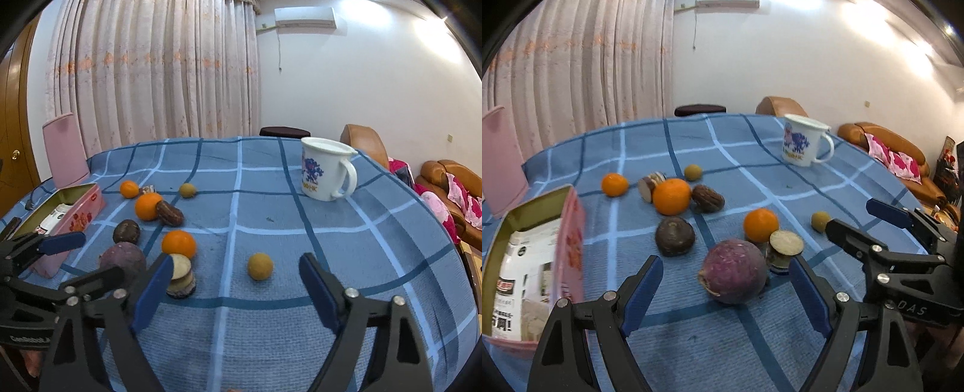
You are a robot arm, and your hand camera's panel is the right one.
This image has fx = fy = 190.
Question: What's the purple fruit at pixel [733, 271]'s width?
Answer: 1.9 inches

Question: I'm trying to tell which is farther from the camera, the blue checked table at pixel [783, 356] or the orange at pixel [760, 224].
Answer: the orange

